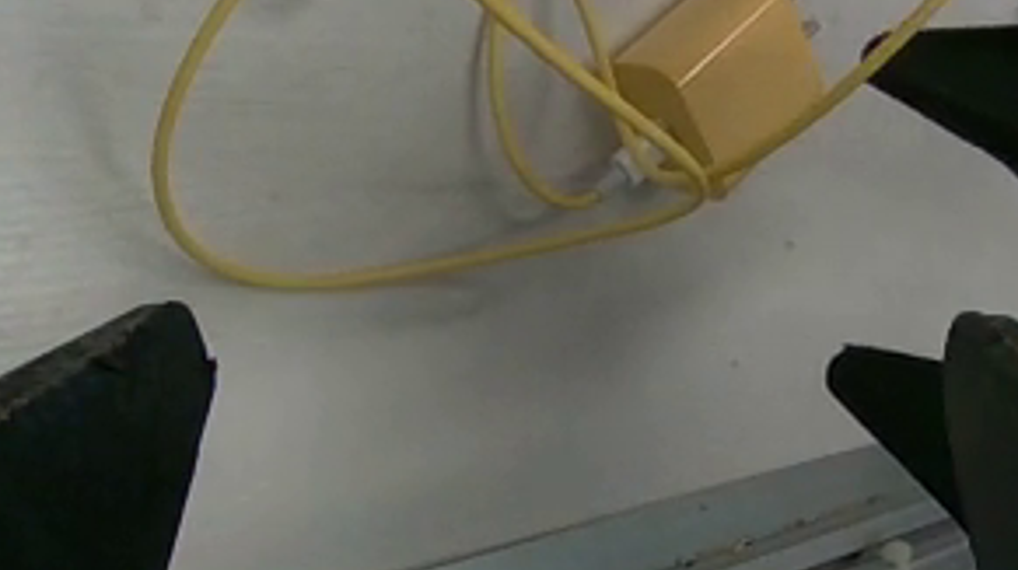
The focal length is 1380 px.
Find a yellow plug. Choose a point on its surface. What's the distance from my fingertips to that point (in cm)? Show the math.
Where the fingertips would meet: pixel (568, 342), depth ≈ 14.9 cm
Yellow plug: pixel (718, 71), depth ≈ 33.5 cm
Ahead = object depth − fingertip depth = 33.5 − 14.9 = 18.6 cm
Right of the fingertips ≈ 3.0 cm
Down from the fingertips ≈ -4.5 cm
Distance = √(ahead² + right² + down²) = √(18.6² + 3.0² + (-4.5)²) = 19.4 cm
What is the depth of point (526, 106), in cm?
33.2
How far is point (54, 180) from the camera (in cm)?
26.4
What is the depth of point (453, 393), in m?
0.33
